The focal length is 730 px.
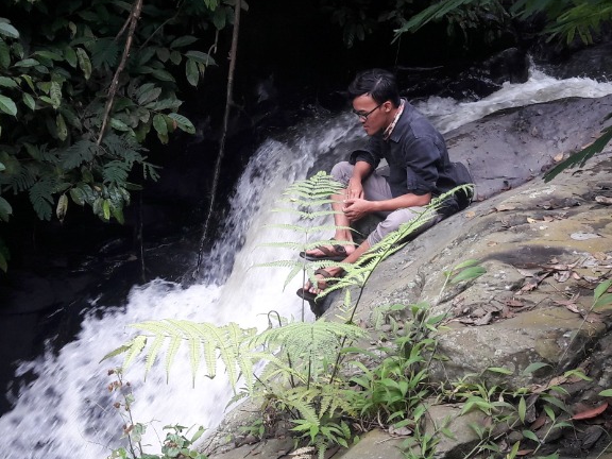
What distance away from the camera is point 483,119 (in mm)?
6623

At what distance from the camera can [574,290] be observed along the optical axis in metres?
3.12

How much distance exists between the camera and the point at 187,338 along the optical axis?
2.50 metres

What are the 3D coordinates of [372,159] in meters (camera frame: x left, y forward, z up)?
(-0.48, 5.24, 0.49)

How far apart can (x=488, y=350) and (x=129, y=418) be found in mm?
3059

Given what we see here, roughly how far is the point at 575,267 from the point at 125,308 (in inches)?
156

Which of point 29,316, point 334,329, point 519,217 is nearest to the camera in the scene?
point 334,329

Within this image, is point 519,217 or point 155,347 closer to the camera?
point 155,347

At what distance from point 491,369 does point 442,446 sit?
376 millimetres

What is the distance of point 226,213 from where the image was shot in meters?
6.72

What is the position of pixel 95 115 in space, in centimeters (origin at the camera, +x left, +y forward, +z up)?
(152, 527, 81)

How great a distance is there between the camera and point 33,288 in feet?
19.9

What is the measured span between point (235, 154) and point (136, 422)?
2886 millimetres

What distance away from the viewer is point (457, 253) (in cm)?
393

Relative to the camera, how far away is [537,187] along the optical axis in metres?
4.51

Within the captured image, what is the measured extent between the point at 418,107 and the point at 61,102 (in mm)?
3731

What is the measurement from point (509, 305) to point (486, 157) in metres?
3.18

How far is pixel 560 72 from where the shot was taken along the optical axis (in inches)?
319

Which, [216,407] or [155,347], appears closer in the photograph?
[155,347]

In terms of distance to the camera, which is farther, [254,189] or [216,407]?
[254,189]

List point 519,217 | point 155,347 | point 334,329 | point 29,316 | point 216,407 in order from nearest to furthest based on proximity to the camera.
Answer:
1. point 155,347
2. point 334,329
3. point 519,217
4. point 216,407
5. point 29,316

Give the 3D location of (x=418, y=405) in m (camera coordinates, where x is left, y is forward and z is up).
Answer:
(-0.44, 2.79, -0.69)

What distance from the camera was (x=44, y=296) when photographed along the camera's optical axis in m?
6.08
